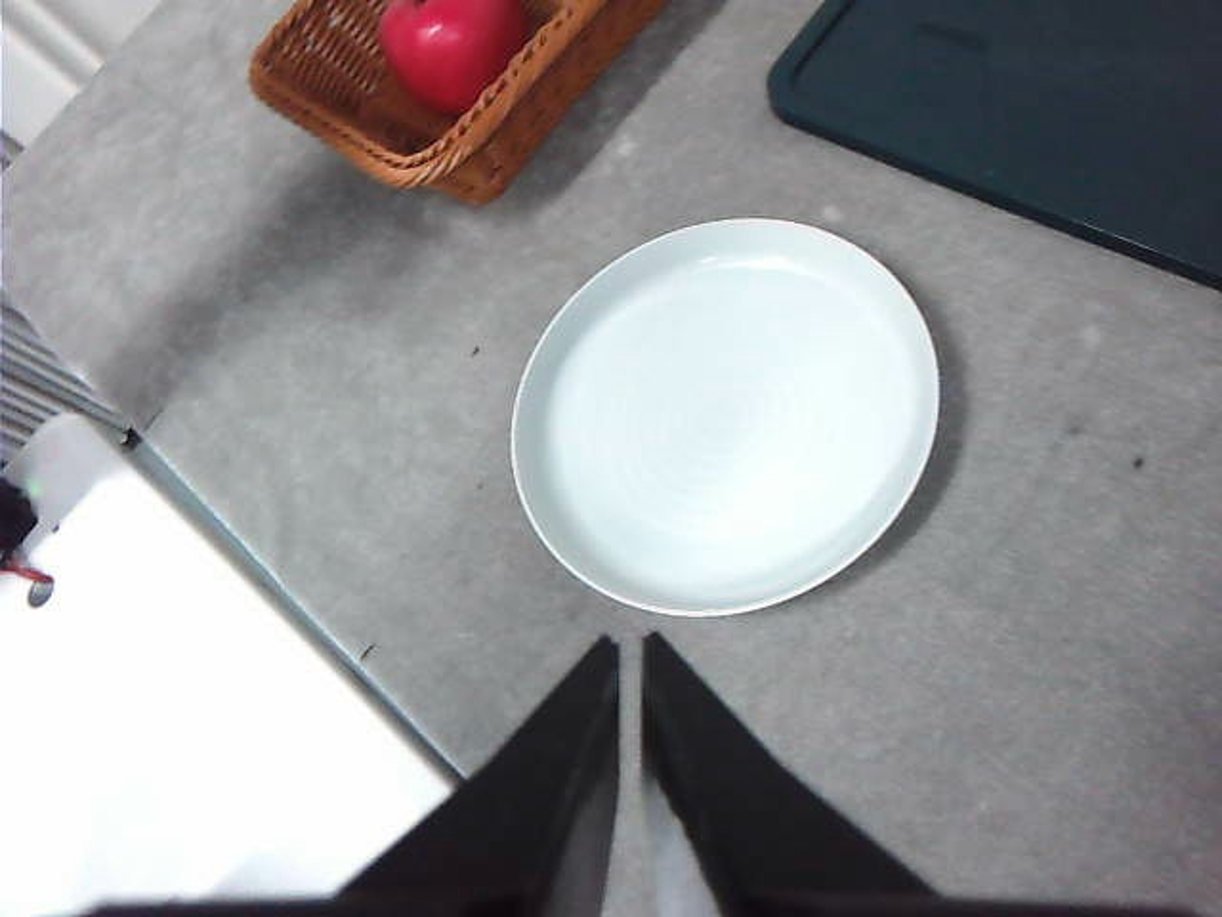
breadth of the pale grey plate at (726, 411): 18.4 cm.
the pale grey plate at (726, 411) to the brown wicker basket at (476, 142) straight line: 18.2 cm.
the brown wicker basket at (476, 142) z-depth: 42.0 cm.
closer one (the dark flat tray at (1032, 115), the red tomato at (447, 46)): The dark flat tray.
